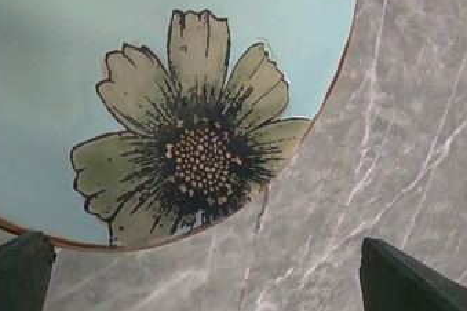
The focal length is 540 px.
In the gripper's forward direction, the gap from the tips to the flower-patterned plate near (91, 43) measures 2.2 in.
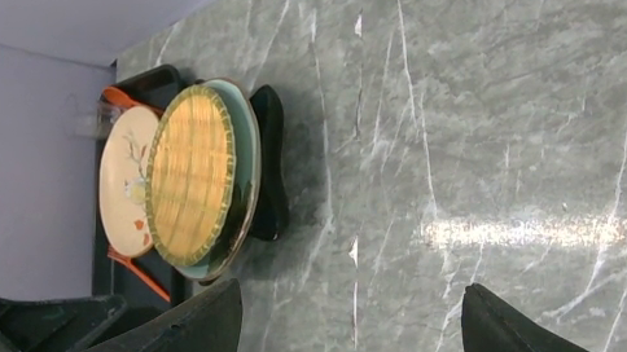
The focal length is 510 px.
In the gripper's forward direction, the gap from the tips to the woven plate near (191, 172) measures 11.7 in.
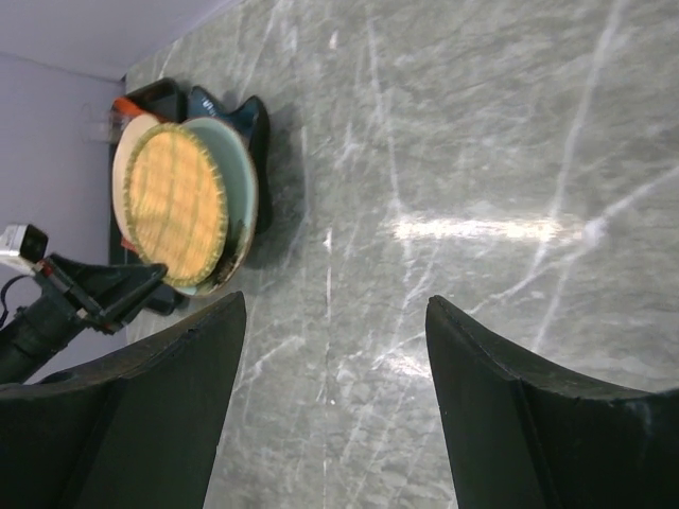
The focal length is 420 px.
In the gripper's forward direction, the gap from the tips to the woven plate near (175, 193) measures 10.5 in.
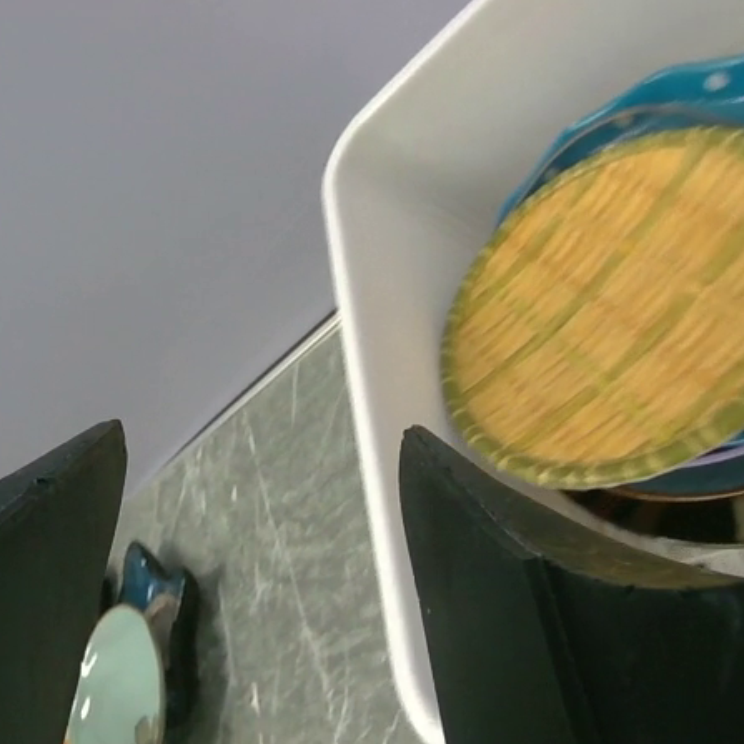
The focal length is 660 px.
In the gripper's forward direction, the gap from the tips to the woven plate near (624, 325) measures 4.7 in.
